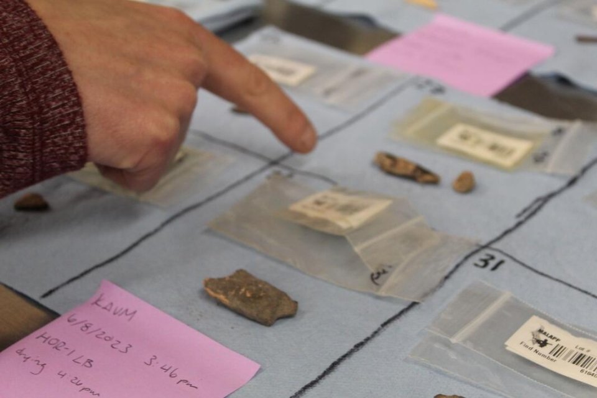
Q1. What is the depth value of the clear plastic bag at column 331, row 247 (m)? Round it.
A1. 0.54 meters

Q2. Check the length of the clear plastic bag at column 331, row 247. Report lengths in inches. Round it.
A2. 4 inches

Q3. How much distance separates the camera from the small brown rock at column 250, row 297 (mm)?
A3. 508 millimeters

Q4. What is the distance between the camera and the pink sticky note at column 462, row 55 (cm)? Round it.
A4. 73 centimeters

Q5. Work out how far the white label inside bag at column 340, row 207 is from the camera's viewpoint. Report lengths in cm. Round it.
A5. 56 centimeters

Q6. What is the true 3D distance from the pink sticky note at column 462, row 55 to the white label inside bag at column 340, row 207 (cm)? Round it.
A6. 21 centimeters

